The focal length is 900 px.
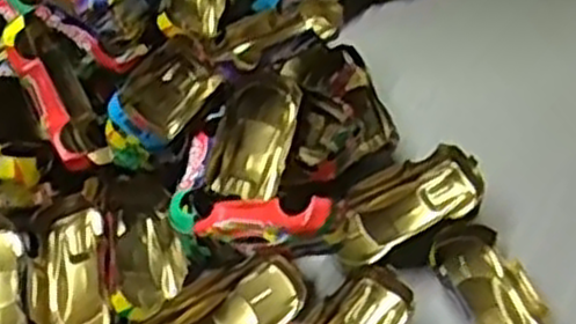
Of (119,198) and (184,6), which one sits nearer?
(119,198)

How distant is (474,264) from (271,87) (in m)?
0.109

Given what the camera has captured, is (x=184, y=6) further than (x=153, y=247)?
Yes

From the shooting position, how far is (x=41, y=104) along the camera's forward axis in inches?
13.34

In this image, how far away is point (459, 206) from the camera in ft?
1.174

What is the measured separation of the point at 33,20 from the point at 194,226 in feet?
0.356

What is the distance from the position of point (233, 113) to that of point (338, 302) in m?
0.094

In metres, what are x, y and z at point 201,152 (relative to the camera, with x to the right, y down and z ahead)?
(-0.034, -0.004, 0.356)

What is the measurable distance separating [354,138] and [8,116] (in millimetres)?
140

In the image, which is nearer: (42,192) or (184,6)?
(42,192)

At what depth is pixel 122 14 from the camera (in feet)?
1.288

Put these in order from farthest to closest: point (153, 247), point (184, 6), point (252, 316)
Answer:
1. point (184, 6)
2. point (153, 247)
3. point (252, 316)

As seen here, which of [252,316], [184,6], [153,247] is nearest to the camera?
[252,316]

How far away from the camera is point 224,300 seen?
0.322 m

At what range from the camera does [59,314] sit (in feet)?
1.078

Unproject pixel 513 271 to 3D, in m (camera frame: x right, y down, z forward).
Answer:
(0.085, 0.041, 0.344)

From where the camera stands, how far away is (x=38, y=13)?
36.2cm

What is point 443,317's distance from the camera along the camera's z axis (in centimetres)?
33.7

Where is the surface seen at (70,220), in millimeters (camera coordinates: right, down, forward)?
(-85, 23, 349)

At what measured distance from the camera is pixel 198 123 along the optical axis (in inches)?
14.39

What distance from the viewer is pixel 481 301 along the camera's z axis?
0.343 m

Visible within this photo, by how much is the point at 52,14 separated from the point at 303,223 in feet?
0.454

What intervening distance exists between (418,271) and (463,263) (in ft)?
0.059
